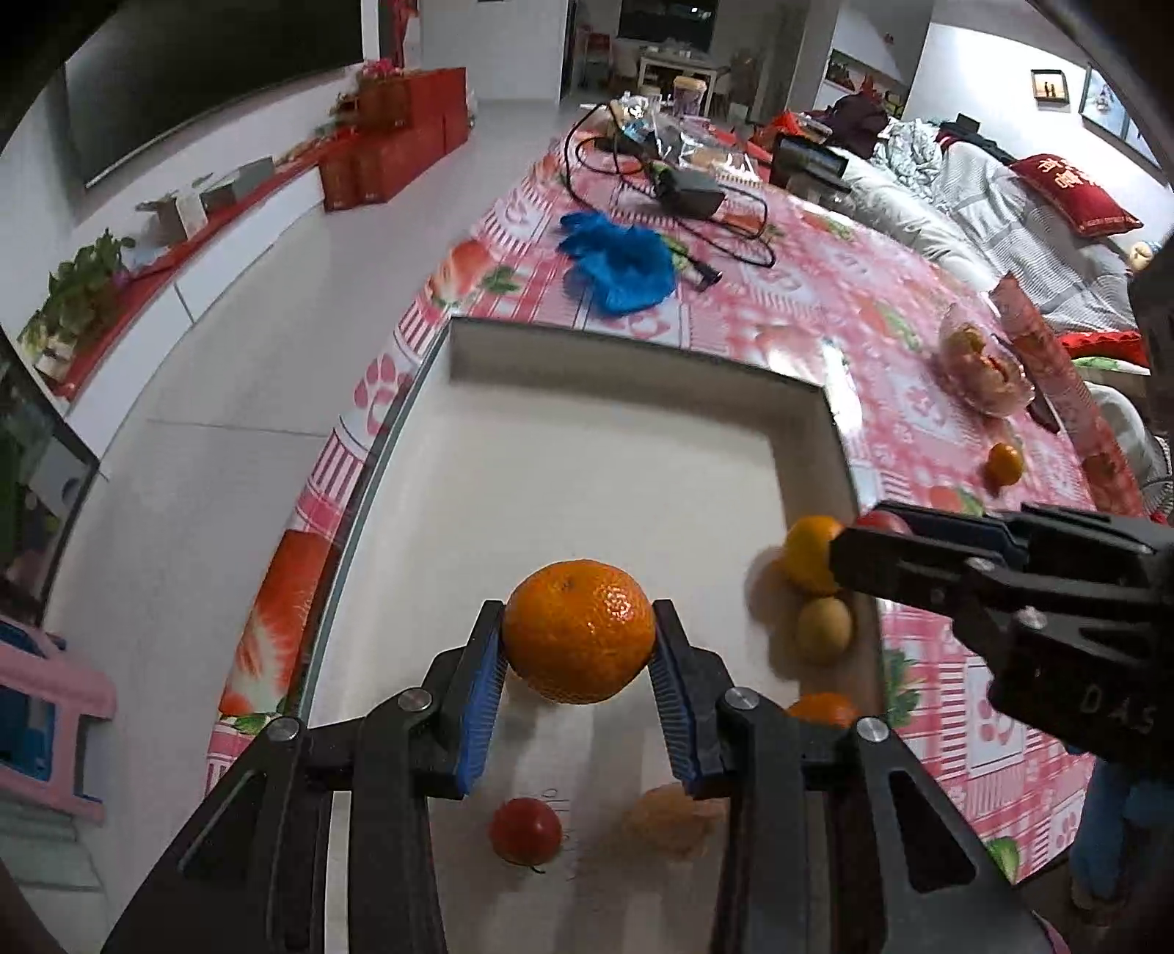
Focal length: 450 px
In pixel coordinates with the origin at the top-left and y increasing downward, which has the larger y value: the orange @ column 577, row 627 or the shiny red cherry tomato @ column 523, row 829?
the shiny red cherry tomato
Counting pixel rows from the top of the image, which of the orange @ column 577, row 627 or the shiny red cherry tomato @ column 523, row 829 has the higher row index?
the shiny red cherry tomato
